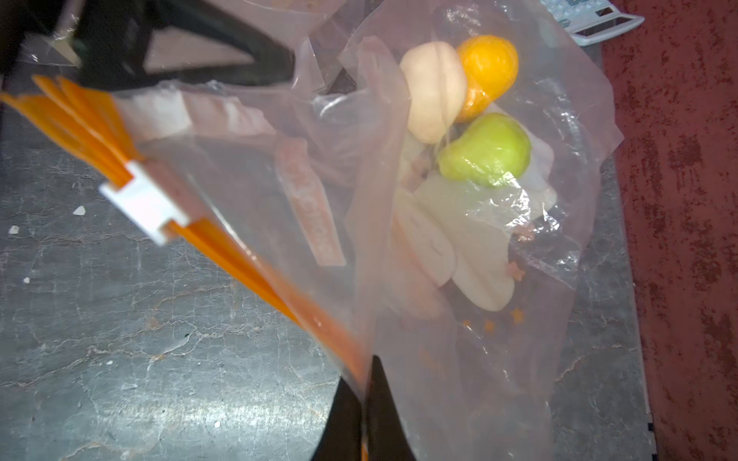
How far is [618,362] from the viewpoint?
0.296 m

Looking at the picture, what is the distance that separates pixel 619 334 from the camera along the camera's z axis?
11.94 inches

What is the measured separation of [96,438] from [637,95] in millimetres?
754

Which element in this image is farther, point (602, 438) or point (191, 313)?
point (602, 438)

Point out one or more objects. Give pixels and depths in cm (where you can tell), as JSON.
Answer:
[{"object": "pear", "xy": [487, 150], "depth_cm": 25.0}, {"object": "white slider", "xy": [144, 199]}]

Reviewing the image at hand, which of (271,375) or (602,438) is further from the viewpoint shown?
(602,438)

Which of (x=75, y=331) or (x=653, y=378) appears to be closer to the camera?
(x=75, y=331)

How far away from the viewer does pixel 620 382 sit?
292 millimetres

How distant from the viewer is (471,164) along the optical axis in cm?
25.9

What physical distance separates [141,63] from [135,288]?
0.205 meters

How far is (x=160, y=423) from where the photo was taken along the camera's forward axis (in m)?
0.213

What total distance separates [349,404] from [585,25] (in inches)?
20.49

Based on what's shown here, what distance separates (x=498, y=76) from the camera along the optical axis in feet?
0.868

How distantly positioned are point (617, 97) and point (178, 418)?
70.7 centimetres

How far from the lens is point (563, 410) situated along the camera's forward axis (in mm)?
274

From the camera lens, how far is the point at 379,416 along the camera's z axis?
2.64 inches

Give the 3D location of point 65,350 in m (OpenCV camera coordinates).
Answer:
(-0.246, 0.095, 0.212)

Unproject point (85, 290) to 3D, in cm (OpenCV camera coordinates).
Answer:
(-24.2, 5.1, 22.3)
